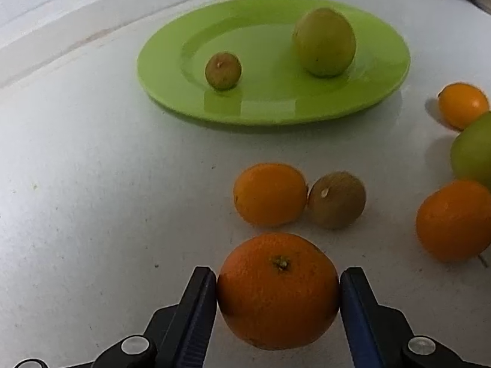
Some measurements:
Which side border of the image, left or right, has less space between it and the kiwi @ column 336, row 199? right
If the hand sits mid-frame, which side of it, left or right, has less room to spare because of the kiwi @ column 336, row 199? right
